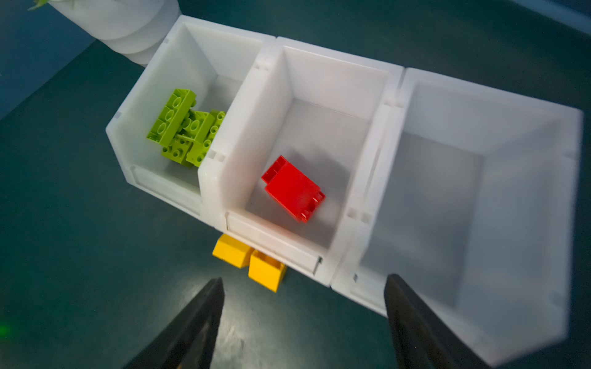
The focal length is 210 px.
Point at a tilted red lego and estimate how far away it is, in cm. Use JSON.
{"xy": [292, 188], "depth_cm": 20.4}
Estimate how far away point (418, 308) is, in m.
0.07
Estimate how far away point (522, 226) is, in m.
0.15
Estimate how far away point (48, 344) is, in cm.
22.6
